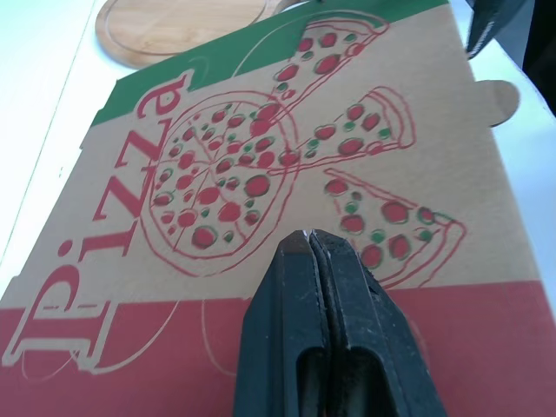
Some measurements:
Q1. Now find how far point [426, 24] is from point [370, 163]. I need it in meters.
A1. 0.070 m

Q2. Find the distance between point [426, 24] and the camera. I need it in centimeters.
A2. 13.7 cm

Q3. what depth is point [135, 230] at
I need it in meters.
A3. 0.148 m

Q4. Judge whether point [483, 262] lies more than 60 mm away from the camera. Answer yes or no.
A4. yes

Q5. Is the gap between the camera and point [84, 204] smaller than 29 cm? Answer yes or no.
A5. yes

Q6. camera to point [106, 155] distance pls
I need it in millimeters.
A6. 195 mm

